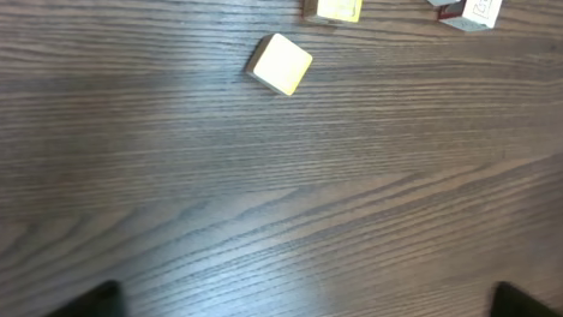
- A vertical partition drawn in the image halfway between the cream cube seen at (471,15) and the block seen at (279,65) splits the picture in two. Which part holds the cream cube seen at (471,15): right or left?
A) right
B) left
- A) right
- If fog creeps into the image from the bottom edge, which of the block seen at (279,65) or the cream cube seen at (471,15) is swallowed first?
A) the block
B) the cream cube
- A) the block
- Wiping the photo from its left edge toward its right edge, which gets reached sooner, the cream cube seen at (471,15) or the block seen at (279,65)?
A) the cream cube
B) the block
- B) the block
